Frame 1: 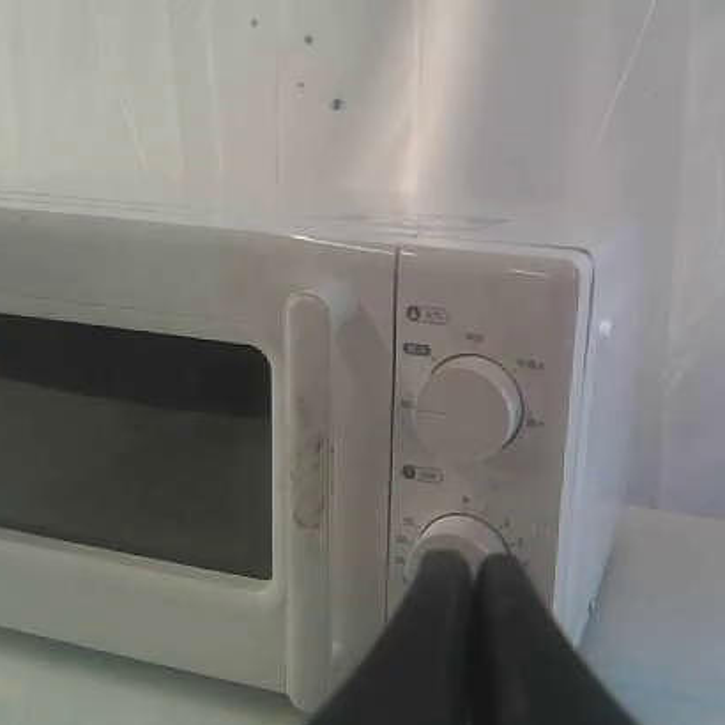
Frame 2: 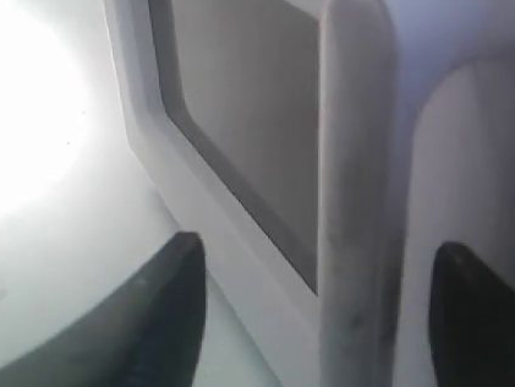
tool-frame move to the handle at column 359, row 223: Right: 8 millimeters, then up: 16 millimeters, then back: 5 millimeters.
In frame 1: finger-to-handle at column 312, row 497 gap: 271 millimeters.
